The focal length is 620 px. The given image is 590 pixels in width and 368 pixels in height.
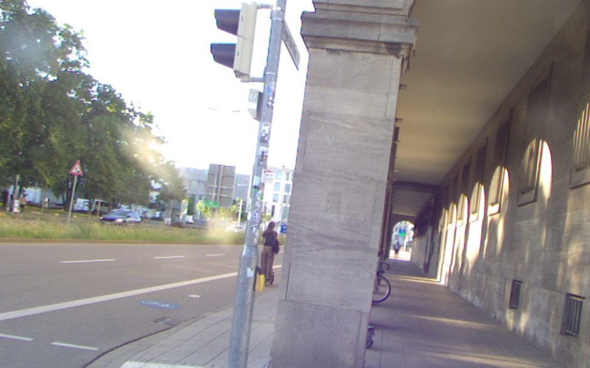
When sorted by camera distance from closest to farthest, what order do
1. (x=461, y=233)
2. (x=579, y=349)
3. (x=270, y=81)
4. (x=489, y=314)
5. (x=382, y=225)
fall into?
(x=270, y=81)
(x=382, y=225)
(x=579, y=349)
(x=489, y=314)
(x=461, y=233)

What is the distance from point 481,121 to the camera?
18691 mm

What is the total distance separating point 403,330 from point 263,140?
5973 mm

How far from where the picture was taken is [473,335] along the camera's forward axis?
9.95m

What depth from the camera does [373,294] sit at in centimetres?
580

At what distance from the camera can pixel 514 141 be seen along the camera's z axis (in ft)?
45.4

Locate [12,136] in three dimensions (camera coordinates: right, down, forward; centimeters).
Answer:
(-2151, -345, 4721)

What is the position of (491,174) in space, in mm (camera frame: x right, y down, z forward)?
(5295, -217, 16700)

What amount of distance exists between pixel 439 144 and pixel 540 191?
12.4 meters

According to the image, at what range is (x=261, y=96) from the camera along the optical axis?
4984mm

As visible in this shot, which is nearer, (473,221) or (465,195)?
(473,221)

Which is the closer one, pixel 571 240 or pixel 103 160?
pixel 571 240

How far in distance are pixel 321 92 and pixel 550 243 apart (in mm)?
5487

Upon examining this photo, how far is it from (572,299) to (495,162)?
775 cm

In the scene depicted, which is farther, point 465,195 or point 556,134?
point 465,195

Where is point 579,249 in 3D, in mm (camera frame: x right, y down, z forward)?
(3766, 837, 8114)

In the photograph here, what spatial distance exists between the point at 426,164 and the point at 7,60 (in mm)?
37324

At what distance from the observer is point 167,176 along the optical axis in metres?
78.6

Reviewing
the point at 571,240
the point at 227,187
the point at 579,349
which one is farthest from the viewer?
the point at 227,187

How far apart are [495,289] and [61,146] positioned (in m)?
44.4

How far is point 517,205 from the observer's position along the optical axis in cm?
1224

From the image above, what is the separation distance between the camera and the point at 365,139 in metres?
5.95

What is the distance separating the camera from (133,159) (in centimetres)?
7201
